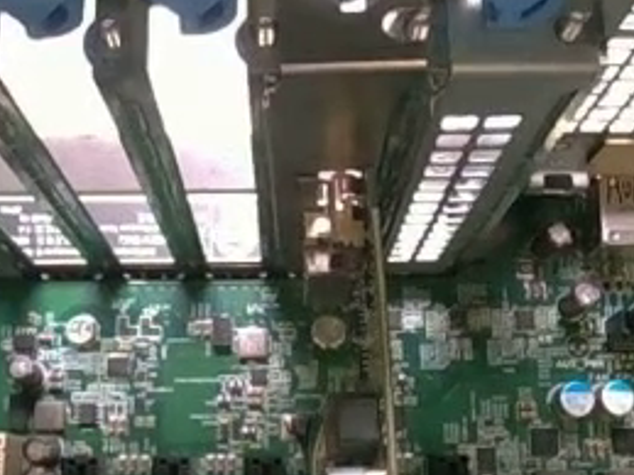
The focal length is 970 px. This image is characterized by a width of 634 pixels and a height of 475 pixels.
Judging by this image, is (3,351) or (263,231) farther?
(3,351)

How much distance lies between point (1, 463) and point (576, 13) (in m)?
0.15

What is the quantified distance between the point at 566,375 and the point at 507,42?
0.12 m

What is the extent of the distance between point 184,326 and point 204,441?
28mm

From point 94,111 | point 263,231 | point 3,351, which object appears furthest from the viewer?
point 3,351

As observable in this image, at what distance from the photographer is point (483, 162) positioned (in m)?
0.16

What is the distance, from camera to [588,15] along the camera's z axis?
0.430 ft

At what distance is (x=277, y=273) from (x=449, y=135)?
0.290ft

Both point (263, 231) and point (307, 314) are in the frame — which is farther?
point (307, 314)

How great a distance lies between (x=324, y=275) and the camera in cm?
19.5

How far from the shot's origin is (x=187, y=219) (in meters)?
0.19

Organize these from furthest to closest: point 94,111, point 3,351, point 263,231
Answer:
1. point 3,351
2. point 263,231
3. point 94,111

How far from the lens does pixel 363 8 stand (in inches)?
5.08

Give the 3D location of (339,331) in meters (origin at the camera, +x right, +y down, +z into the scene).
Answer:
(0.005, 0.022, 0.228)

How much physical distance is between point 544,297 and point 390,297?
0.04 metres

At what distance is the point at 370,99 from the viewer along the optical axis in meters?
0.14

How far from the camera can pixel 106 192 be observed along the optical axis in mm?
176

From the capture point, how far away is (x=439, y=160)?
158 mm

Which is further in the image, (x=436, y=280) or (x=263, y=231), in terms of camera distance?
(x=436, y=280)

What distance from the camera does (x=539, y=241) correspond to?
0.23 meters

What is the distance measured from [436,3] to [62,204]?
0.09m

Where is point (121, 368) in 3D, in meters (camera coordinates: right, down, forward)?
(-0.046, 0.031, 0.224)

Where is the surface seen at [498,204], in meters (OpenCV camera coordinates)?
(0.034, -0.006, 0.183)
